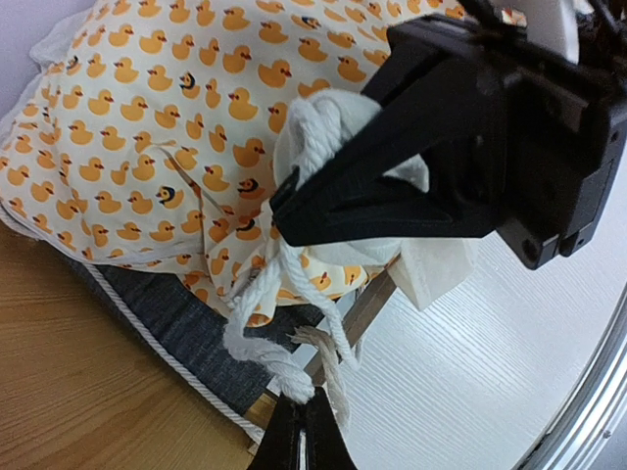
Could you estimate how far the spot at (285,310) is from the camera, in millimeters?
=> About 228 millimeters from the camera.
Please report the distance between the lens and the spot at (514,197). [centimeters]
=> 9.8 centimeters from the camera.
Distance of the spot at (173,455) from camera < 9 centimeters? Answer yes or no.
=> no
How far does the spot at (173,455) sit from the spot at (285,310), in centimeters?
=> They're about 12.2 centimeters apart.
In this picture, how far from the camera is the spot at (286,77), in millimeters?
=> Approximately 153 millimeters.
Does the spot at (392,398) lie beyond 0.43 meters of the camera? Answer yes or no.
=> no
